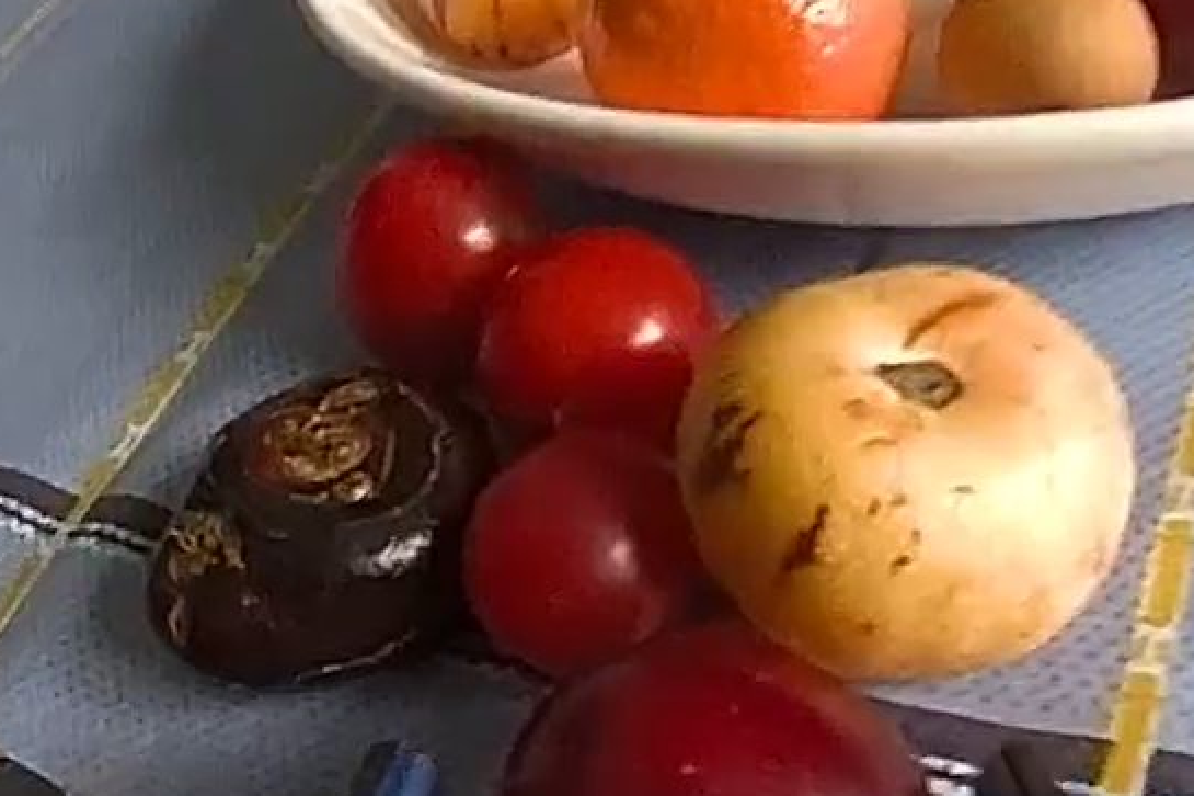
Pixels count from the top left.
In a horizontally mirrored copy of this shot, the pale speckled fruit at (903, 465) sits on which side of the cherry tomatoes, right or left? Return JSON. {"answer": "left"}
Which side of the cherry tomatoes is the inner side, facing the pale speckled fruit at (903, 465), in the image, right or left? Return JSON. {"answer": "right"}
